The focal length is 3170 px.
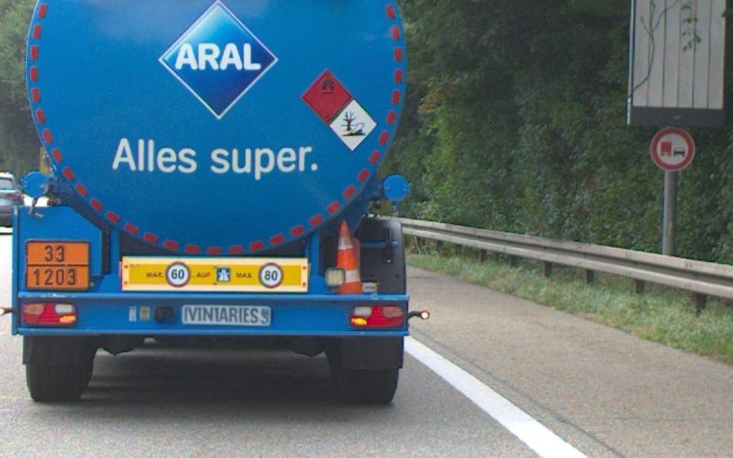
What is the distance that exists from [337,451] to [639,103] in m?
35.7

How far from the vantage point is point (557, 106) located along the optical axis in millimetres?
58756

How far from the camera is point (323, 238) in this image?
19120mm

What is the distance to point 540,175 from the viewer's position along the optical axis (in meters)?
65.5

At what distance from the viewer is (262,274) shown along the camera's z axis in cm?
1873

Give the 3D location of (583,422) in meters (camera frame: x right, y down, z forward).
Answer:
(1.37, 1.21, 20.04)

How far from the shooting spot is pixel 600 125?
5653cm

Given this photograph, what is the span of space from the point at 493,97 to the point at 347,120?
5284cm

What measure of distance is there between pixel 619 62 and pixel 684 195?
535cm

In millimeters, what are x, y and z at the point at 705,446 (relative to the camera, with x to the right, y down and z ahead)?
(1957, 1249, 18378)

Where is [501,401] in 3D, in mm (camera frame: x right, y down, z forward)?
(931, 1184, 22031)

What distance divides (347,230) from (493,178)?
173 feet

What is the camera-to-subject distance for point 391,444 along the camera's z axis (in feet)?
59.9

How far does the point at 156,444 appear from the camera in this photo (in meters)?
18.1

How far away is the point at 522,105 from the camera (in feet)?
221

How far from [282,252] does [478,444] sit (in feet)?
5.86

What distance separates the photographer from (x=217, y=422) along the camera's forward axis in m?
19.5

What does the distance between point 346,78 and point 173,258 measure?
1.78 m
